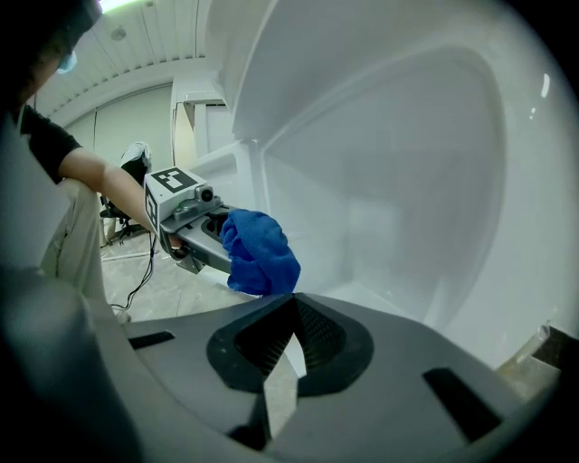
Identify whichever of pixel column 225, row 245 and pixel column 365, row 267 lies farther from the camera. -> Pixel column 365, row 267 is more distant.
Between pixel column 225, row 245 and the cloth at column 261, row 251, how far is it? -> Estimated: 4.4 cm.
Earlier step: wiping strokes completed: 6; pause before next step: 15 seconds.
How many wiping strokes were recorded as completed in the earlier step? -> The earlier step recorded 6 wiping strokes.
Is the camera closer to pixel column 405, row 236 than to the cloth at column 261, row 251? Answer yes or no. -> no
distance from camera to pixel column 254, row 179? -> I'd estimate 21.6 cm.
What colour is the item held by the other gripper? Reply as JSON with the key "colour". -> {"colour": "blue"}
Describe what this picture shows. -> A person uses a hand-held gripper to hold a bunched-up cloth beside a smooth, glossy white surface, with another gripper's jaws in the foreground.
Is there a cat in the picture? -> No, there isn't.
